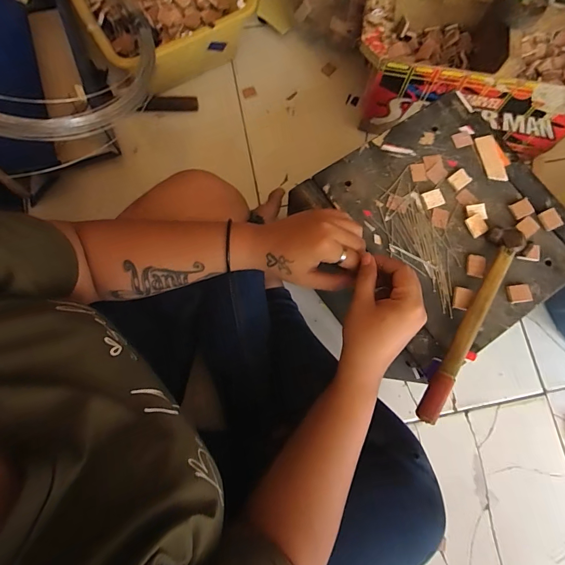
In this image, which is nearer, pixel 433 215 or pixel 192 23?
pixel 433 215

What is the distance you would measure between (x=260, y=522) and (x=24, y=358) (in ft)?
0.771

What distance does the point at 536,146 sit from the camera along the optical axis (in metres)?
0.656

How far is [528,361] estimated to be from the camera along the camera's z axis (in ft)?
2.064

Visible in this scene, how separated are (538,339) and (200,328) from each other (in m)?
0.572

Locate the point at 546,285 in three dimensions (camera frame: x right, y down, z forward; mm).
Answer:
(314, 3, 439)

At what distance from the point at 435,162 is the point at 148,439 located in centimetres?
44.3

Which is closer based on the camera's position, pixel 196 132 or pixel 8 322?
pixel 8 322

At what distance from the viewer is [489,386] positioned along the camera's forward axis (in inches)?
24.18

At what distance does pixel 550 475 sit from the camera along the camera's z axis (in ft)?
1.919

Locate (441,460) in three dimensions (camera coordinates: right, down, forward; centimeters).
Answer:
(25.5, 28.5, 59.1)

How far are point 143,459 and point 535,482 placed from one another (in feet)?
2.048

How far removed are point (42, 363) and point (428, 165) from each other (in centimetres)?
45.6

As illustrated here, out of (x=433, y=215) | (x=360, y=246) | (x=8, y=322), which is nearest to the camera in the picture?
(x=8, y=322)

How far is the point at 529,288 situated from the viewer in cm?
43.0

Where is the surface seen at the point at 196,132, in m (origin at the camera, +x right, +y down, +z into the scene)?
(-0.163, -0.284, 0.700)

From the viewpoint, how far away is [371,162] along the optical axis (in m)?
0.465

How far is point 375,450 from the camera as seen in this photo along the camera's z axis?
0.409m

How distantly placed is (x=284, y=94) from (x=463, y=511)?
2.603 ft

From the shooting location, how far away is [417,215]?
450 millimetres

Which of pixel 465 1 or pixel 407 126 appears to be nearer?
pixel 407 126

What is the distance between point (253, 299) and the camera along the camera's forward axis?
1.765ft

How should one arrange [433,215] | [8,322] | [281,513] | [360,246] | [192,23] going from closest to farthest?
1. [8,322]
2. [281,513]
3. [360,246]
4. [433,215]
5. [192,23]
